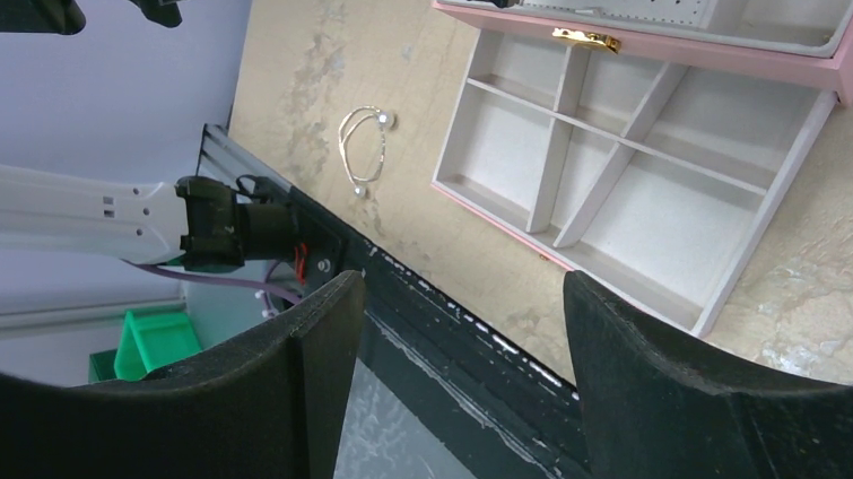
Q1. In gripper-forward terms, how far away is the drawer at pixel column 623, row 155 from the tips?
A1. That'd be 13.7 cm.

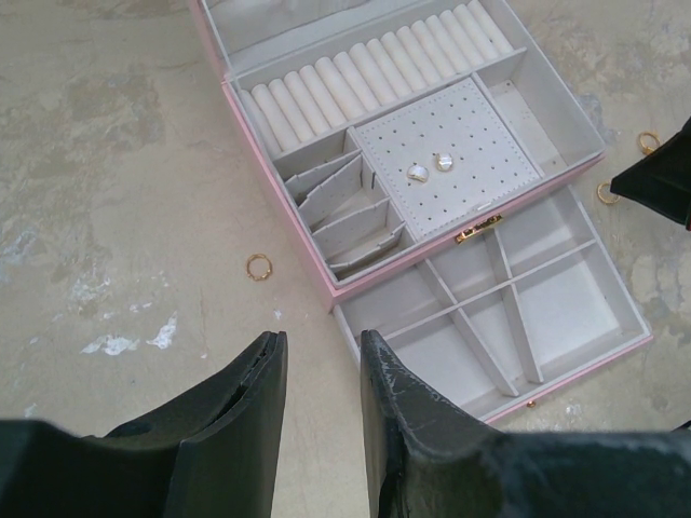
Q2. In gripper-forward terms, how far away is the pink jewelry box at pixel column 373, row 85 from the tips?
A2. That'd be 25.1 cm.

